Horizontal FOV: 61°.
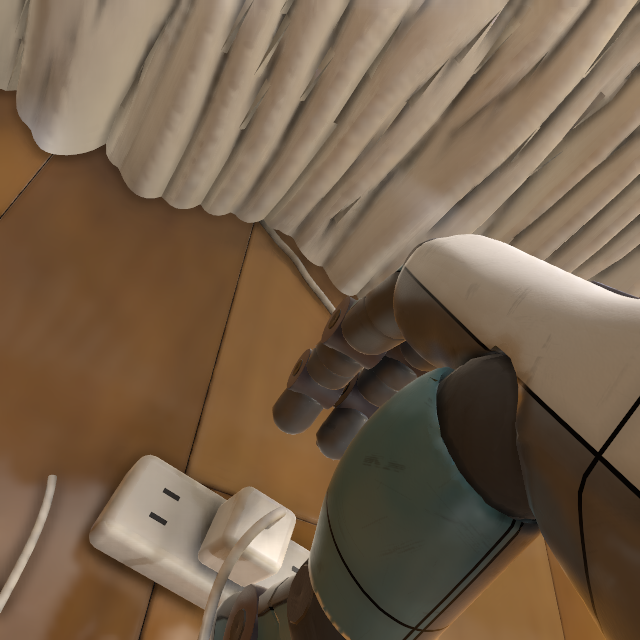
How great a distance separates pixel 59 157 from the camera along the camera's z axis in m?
0.349

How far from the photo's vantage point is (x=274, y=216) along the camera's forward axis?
0.391 meters

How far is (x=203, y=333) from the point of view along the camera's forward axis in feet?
1.096

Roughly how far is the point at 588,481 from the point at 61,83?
1.111 ft

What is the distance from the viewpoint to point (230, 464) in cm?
29.4

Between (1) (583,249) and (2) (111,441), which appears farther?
(1) (583,249)

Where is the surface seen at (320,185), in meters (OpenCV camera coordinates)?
(0.000, -0.089, 0.355)

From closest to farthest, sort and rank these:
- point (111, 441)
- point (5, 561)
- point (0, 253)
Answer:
point (5, 561)
point (111, 441)
point (0, 253)

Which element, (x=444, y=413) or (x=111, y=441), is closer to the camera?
(x=444, y=413)

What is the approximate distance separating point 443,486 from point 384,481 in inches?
0.45

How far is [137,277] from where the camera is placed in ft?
1.082

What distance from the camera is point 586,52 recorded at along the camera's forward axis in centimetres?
29.4

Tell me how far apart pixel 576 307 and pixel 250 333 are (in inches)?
11.00

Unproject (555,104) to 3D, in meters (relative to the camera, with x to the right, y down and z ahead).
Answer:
(0.136, -0.125, 0.312)

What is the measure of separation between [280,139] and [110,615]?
26.5 centimetres

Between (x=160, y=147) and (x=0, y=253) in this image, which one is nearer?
(x=0, y=253)

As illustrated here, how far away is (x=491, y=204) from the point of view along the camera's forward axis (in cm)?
35.8

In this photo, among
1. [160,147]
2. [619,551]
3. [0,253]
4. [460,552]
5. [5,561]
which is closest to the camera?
[619,551]

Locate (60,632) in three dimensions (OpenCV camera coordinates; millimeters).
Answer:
(-102, 123, 211)

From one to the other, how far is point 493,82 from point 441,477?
0.938ft

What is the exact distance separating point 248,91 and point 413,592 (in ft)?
0.922

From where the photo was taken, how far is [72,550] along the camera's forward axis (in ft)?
0.753

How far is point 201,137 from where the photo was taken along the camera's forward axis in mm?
324
